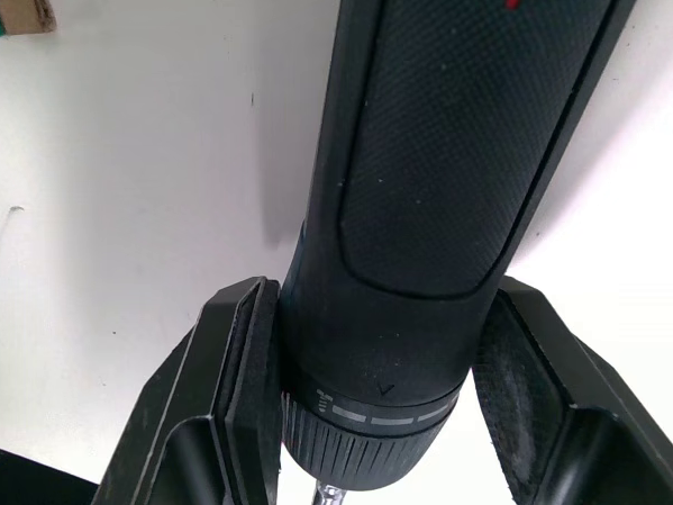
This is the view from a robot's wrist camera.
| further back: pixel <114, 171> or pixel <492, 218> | pixel <114, 171> |
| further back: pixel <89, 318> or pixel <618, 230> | pixel <89, 318> |
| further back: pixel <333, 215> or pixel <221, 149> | pixel <221, 149> |
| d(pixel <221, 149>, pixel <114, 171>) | 30 mm |
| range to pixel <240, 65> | 84 mm |
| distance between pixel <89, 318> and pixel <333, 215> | 106 mm |
